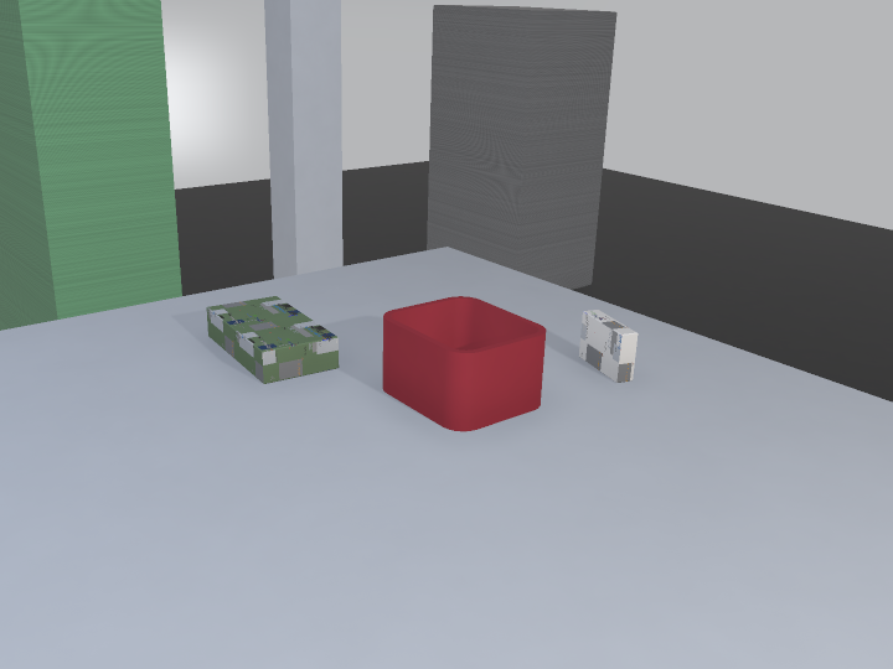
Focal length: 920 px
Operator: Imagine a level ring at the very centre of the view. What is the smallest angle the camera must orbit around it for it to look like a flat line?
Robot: roughly 21°
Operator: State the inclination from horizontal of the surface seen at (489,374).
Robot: roughly 90°
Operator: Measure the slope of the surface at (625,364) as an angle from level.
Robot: roughly 90°
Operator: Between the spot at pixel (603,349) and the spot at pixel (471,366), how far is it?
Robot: roughly 179 mm
